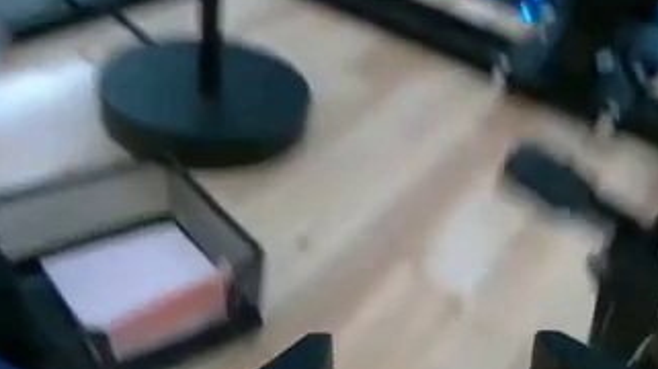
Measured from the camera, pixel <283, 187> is 45.5 centimeters away.
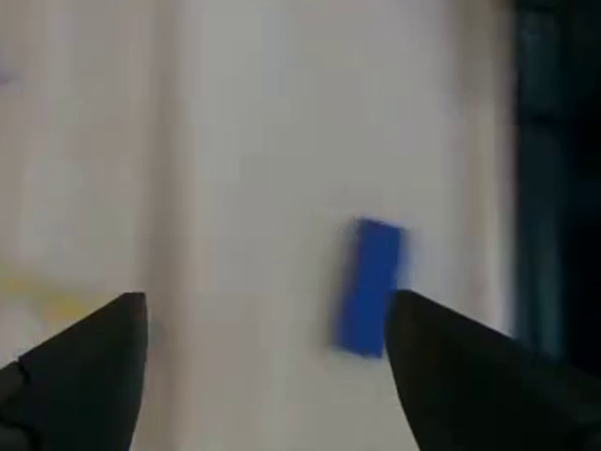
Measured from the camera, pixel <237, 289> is 20.1 centimeters away.
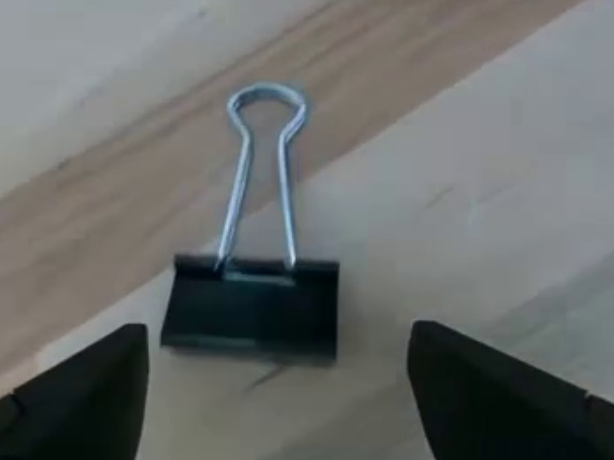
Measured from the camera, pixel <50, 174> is 12.0 centimeters away.
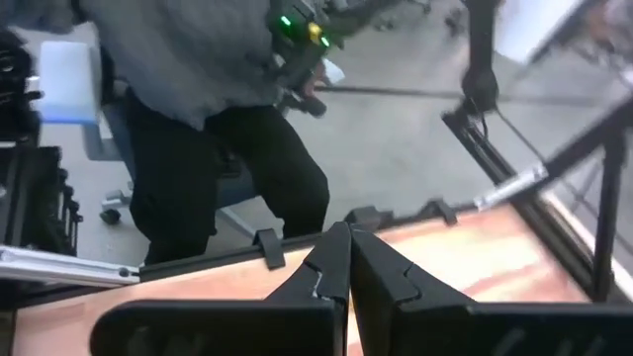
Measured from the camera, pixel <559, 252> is 64.5 centimeters away.
